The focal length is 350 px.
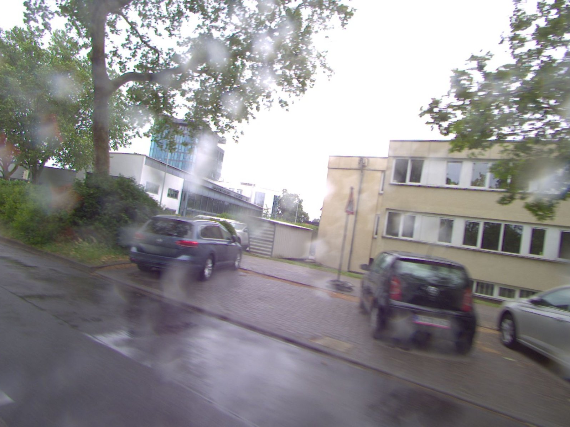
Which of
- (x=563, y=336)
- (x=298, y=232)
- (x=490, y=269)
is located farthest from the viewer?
(x=298, y=232)

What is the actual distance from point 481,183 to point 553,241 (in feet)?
17.2

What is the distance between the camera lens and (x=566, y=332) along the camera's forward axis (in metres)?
5.06

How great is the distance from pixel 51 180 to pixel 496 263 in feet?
204

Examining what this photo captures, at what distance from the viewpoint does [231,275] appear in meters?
10.1

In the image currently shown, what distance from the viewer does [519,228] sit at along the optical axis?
18.6 meters

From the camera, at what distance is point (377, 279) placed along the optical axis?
6.01m

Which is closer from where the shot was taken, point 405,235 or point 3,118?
point 405,235

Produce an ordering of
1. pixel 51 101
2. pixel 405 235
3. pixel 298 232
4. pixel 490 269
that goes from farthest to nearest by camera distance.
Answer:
pixel 51 101 > pixel 298 232 > pixel 405 235 > pixel 490 269

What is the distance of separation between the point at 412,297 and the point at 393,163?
1454cm

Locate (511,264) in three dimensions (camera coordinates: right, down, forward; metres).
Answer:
(10.27, 2.21, 15.61)

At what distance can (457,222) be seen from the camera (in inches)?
671

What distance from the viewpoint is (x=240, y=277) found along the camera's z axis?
33.9 feet

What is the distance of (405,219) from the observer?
1846 centimetres

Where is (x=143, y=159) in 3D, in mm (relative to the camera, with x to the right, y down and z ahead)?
(-21077, -7793, 53282)

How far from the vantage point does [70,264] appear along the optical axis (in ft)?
28.1

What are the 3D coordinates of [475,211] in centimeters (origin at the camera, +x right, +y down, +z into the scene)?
(912, -8, 1664)

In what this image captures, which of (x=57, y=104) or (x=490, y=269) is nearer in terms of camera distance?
(x=490, y=269)

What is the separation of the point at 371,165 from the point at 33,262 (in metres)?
19.5

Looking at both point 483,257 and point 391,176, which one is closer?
point 483,257

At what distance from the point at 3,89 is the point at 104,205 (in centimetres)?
3383

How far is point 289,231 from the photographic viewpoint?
69.6 feet

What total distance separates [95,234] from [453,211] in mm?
15406
